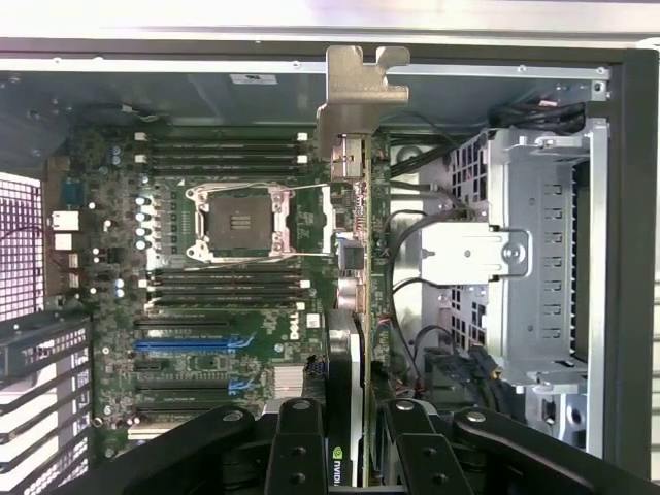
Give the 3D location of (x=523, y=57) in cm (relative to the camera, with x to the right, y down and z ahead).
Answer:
(11.8, -11.9, 24.5)

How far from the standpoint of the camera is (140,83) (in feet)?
0.859

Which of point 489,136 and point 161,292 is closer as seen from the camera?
point 489,136

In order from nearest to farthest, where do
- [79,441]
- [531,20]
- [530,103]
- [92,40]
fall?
[92,40] → [530,103] → [79,441] → [531,20]

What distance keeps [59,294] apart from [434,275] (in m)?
0.329

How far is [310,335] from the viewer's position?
392 mm

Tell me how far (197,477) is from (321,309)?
307mm

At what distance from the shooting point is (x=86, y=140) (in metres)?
0.379

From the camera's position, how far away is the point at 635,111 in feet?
0.815

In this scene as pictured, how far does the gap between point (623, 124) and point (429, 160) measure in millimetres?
174

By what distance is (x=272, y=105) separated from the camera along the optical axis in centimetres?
33.0

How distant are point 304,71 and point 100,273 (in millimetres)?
271

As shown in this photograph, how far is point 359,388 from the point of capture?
133mm

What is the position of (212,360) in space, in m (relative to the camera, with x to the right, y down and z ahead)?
(-0.112, 0.104, 0.389)

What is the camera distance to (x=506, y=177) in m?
0.314

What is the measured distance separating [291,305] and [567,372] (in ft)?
0.762

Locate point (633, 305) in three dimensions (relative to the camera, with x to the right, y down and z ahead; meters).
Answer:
(0.190, 0.033, 0.250)

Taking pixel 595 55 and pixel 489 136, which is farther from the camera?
pixel 489 136

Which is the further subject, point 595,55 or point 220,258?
point 220,258

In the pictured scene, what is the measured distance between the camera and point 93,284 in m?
0.381

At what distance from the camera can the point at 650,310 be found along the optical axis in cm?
25.1

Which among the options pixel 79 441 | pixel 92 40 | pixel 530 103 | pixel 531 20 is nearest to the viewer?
pixel 92 40

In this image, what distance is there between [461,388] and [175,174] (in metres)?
0.315
